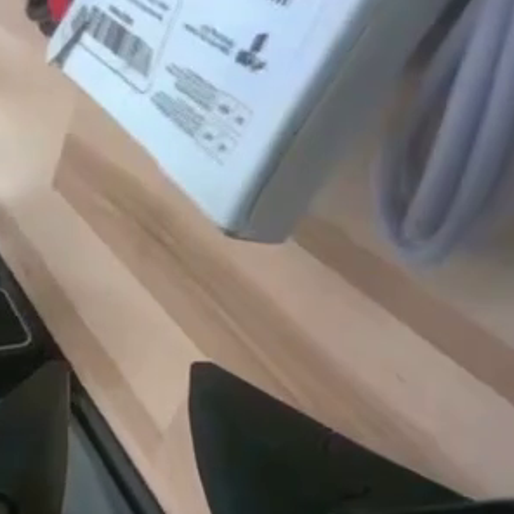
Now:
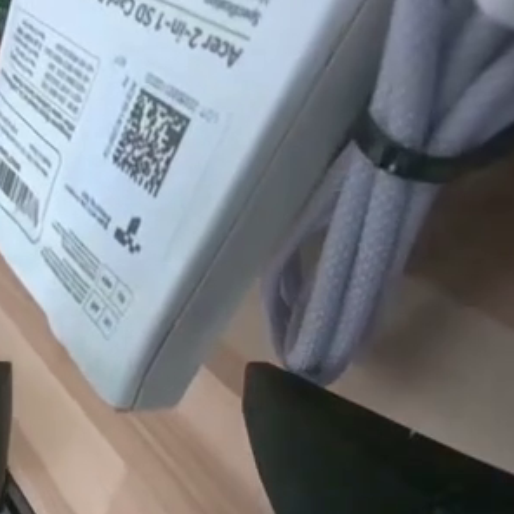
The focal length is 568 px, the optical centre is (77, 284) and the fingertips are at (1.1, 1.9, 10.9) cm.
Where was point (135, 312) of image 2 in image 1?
[255, 129]
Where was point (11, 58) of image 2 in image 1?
out of view
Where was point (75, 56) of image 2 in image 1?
out of view
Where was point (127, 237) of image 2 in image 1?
[250, 56]
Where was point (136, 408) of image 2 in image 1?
[245, 233]
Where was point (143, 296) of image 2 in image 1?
[265, 111]
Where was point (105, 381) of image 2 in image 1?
[218, 203]
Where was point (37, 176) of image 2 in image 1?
[151, 24]
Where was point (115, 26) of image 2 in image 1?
out of view
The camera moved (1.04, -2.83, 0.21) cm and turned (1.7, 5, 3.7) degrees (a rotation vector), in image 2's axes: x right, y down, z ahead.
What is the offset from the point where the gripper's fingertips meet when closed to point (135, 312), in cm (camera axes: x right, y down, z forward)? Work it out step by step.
Same point in image 1: (255, 129)
Lens distortion: small
Corrected for the turn = (255, 129) rotated by (-1.7, -5, -3.7) degrees = (191, 141)
Shift in y = 141 - 312 = -171 px
Pixels from centre = 141 - 284 = -143 px
Depth = (focal length · move down - pixels from centre · move ahead) / shift = (568 · (-2.83) - (-143) · 0.21) / (-171) = (-1607.44 - (-30.03)) / (-171) = -1577.41 / (-171) = 9.2 cm
Right of the camera = (x - centre x) · depth / focal length = (135 - 77) · 9.2 / 568 = 0.9 cm
Down from the camera = (y - centre y) · depth / focal length = (312 - 284) · 9.2 / 568 = 0.5 cm
Offset = (right, down, depth) - fingertips = (0.9, 0.5, 9.2) - (1.1, 1.9, 10.9) = (-0.2, -1.4, -1.7) cm
Is that point where the fingertips would close? no
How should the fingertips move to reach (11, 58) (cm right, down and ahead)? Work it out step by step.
Same point in image 1: out of view, so can't triangulate
Estimated depth ≈ 12.3 cm
Right of the camera = (x - centre x) · depth / focal length = (11 - 77) · 12.3 / 568 = -1.4 cm
Down from the camera = (y - centre y) · depth / focal length = (58 - 284) · 12.3 / 568 = -4.9 cm
Offset = (right, down, depth) - fingertips = (-1.4, -4.9, 12.3) - (1.1, 1.9, 10.9) = (-2.5, -6.8, 1.4) cm
Is that point where the fingertips would close? no
